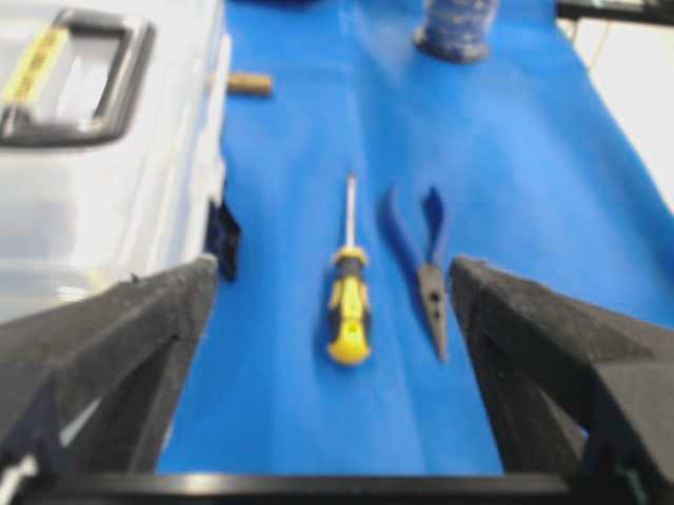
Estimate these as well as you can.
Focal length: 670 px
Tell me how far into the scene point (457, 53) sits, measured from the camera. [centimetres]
67.1 centimeters
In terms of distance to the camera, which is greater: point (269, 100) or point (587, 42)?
point (587, 42)
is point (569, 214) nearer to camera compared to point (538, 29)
yes
